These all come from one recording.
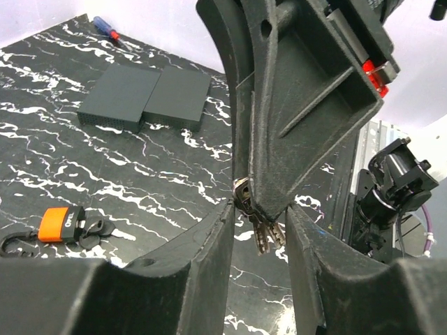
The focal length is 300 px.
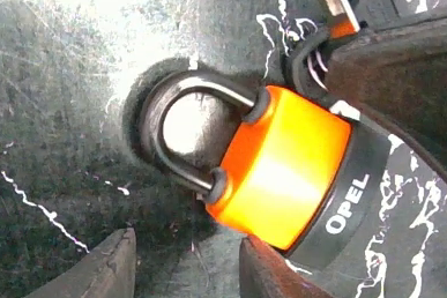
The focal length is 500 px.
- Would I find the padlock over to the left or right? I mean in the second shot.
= right
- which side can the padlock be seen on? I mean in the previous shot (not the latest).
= left
